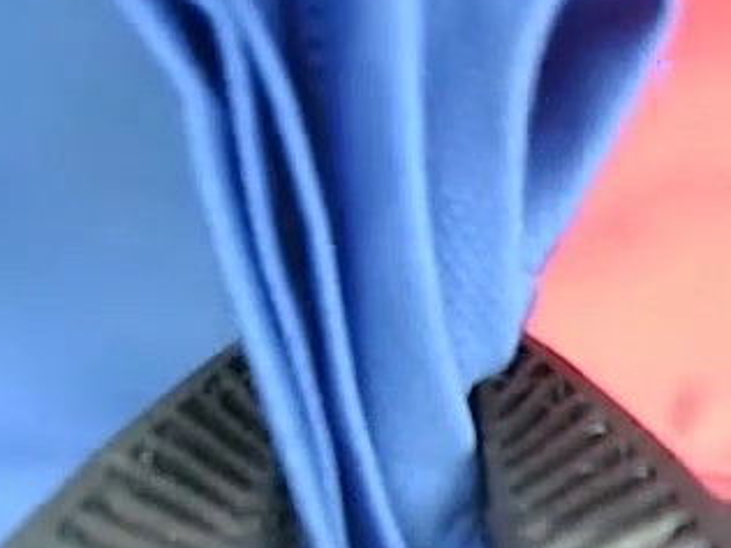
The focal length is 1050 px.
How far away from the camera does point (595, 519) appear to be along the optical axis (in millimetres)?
93

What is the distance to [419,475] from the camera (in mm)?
108

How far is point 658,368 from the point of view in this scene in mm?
208

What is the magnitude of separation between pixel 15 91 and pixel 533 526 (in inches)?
6.18

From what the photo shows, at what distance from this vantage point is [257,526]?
9.5cm

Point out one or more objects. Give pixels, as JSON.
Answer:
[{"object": "blue shirt", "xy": [368, 197]}]

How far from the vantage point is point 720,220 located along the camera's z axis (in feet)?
0.683

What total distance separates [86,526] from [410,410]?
0.032 metres

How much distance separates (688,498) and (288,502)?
3.6cm

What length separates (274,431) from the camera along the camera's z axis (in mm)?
103

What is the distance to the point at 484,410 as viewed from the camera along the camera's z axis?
0.108 m

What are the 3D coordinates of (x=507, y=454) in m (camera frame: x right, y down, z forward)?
(0.014, 0.017, 0.102)

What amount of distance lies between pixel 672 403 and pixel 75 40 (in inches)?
5.46

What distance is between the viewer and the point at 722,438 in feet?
0.685

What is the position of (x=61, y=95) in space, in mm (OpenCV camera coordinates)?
(-61, -36, 211)
